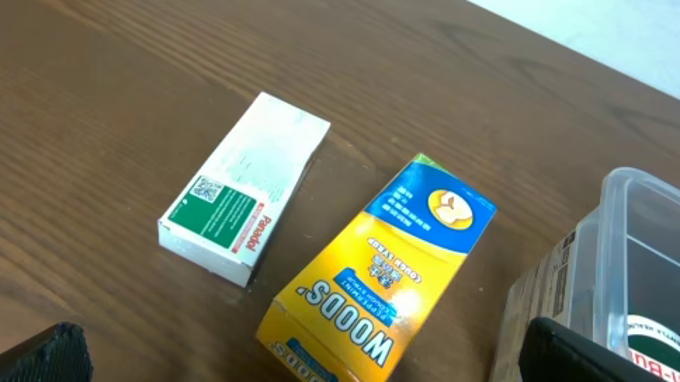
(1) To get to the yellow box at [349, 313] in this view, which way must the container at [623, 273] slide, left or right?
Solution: left
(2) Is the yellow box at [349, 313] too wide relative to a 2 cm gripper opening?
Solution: Yes
